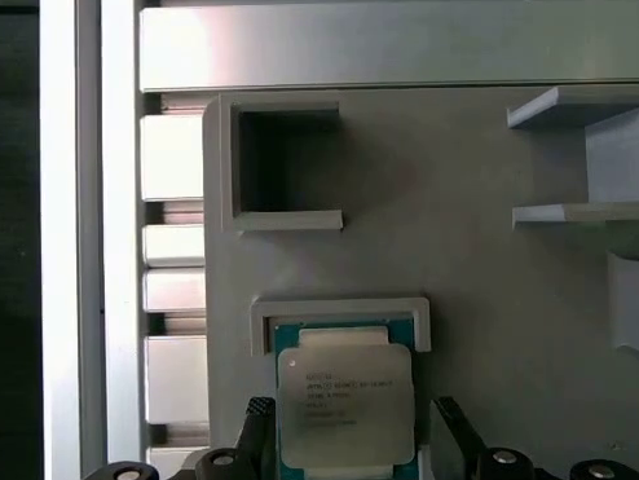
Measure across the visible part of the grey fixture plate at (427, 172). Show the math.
Real size ≈ 11.8 cm
Edges: (477, 89), (477, 426)
Size in the image = 426 - 89 = 337 px
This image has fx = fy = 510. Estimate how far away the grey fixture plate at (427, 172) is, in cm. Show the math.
Depth = focal length * real size / size in the image = 510 * 11.8 / 337 = 17.9 cm
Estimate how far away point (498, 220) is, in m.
0.18
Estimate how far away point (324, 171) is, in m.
0.18
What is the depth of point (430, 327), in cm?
17.7
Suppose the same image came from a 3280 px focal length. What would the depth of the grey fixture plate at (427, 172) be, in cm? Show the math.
Depth = focal length * real size / size in the image = 3280 * 11.8 / 337 = 114.8 cm
